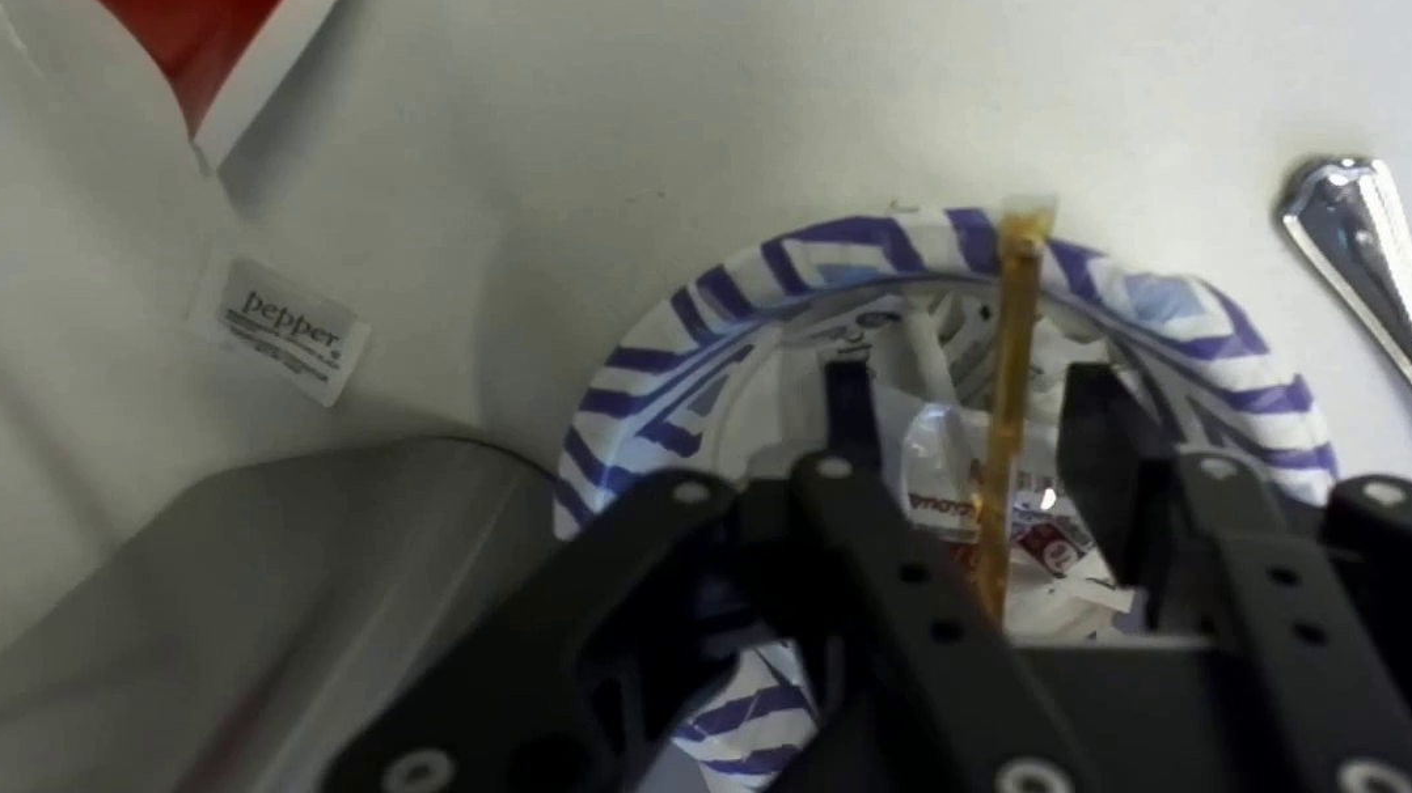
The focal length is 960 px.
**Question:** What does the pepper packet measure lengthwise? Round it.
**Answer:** 4 centimeters

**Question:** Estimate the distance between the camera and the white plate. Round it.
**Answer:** 16 centimeters

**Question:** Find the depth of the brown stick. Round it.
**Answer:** 16 centimeters

